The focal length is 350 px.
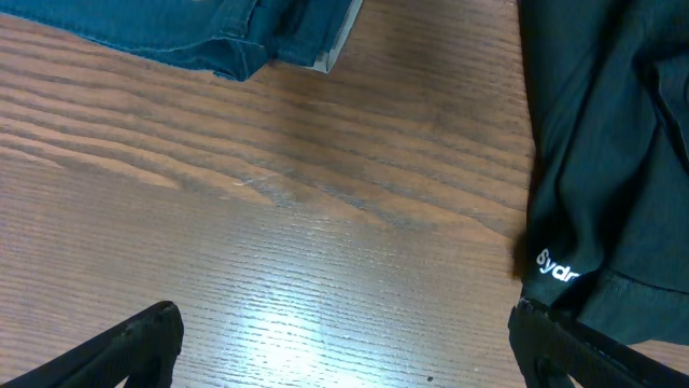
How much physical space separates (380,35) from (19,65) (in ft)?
0.76

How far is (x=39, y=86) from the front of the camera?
8.74 inches

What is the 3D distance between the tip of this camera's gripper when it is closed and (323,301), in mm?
135

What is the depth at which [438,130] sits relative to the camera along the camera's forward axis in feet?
0.74

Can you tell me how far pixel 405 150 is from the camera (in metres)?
0.23

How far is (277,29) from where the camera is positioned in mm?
184

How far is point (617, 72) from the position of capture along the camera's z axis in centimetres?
20.2

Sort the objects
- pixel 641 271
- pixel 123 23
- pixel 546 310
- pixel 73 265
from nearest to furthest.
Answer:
1. pixel 546 310
2. pixel 123 23
3. pixel 641 271
4. pixel 73 265

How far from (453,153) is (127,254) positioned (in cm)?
22.0

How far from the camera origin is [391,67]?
227 millimetres

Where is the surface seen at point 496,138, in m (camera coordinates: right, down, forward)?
(0.098, -0.037, 0.228)

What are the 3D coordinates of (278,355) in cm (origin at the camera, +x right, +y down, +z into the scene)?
(-4.4, 10.3, 22.5)

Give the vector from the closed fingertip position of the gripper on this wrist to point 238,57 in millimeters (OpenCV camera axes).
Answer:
(-53, -101, 77)

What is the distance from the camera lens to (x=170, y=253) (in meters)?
0.22

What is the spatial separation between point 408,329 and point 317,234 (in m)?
0.09

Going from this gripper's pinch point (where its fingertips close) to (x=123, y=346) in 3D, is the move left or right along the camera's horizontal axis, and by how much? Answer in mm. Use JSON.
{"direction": "left", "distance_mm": 45}

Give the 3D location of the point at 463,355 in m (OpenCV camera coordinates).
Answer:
(0.076, 0.105, 0.227)

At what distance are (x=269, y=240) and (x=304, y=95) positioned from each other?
0.315 feet

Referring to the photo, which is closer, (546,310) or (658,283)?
(546,310)

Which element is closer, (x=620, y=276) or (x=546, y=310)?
(x=546, y=310)

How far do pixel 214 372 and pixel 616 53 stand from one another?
0.31 m

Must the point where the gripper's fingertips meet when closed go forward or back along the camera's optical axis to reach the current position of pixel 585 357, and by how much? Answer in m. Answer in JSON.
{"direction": "back", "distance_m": 0.027}

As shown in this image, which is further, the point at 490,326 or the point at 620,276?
the point at 490,326

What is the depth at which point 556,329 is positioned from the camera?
0.08 m

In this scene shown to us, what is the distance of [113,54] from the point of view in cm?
22.3

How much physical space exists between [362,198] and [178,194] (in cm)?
11.8

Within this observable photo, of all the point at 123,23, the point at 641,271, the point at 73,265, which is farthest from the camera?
the point at 73,265
